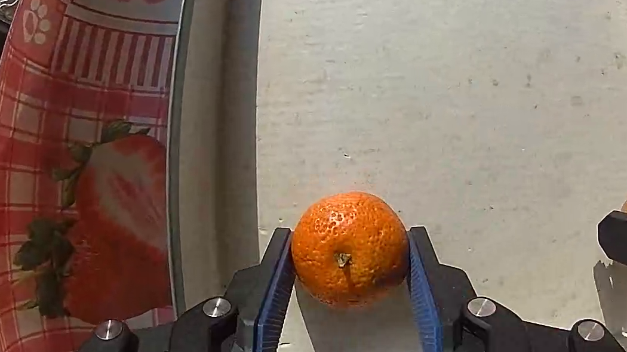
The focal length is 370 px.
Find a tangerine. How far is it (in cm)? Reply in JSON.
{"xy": [349, 242], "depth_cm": 10.1}
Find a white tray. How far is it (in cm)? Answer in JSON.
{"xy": [478, 46], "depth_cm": 13.7}
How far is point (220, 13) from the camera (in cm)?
13.6
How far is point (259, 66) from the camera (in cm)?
14.3
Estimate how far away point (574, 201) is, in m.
0.127
